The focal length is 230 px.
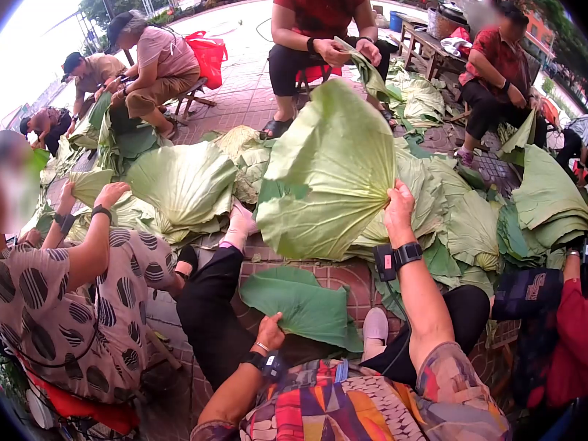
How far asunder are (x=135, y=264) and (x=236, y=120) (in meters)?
1.03

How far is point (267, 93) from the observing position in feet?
4.36

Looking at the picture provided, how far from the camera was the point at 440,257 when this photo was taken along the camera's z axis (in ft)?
2.20

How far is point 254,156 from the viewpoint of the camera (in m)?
0.93

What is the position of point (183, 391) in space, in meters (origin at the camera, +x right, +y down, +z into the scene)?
(-0.394, 0.617, 0.562)

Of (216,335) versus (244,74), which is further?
(244,74)

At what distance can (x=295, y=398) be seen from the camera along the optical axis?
0.825 ft

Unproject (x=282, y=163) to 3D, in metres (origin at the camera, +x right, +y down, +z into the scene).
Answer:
(-0.027, -0.139, 0.540)

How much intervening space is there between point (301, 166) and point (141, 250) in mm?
454

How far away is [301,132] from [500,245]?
87.1 centimetres

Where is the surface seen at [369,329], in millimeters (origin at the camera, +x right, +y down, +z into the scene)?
(229, 330, 596)

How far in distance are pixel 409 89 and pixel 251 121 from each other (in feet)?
3.63

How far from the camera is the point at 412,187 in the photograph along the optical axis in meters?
0.71

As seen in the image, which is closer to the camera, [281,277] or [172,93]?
[281,277]

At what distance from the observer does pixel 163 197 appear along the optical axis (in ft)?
2.75

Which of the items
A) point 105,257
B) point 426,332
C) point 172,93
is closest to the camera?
point 426,332

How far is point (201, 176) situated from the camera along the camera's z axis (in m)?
0.81

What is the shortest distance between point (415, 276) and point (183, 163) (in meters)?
0.91

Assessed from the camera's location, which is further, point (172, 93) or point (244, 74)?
point (244, 74)

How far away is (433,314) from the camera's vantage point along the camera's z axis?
0.30 m

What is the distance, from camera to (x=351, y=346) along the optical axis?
0.55 metres

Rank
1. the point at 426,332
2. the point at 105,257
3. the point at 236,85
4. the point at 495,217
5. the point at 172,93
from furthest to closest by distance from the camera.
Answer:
the point at 236,85, the point at 172,93, the point at 495,217, the point at 105,257, the point at 426,332

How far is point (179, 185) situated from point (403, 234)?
2.703 feet
